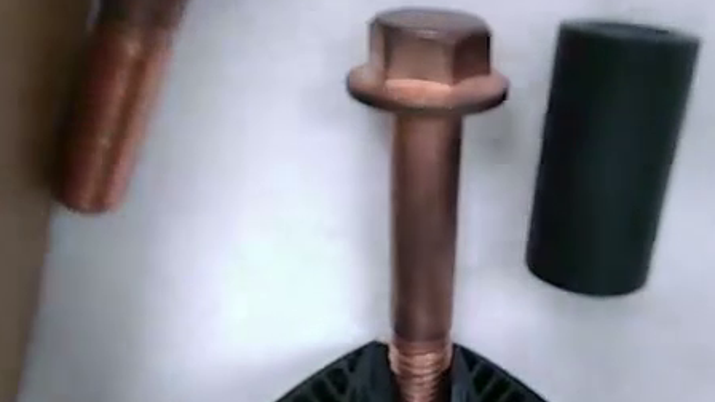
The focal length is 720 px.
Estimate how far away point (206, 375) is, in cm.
12.3
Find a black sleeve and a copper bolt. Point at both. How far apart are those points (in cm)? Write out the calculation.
Black sleeve: at (610, 157), depth ≈ 9.1 cm
Copper bolt: at (425, 203), depth ≈ 9.9 cm
Difference across the image ≈ 2.4 cm
Depth difference = 9.9 − 9.1 = 0.8 cm
Distance = √(difference across the image² + depth difference²) = √(2.4² + 0.8²) = 2.5 cm
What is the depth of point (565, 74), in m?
0.091
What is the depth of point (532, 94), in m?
0.104
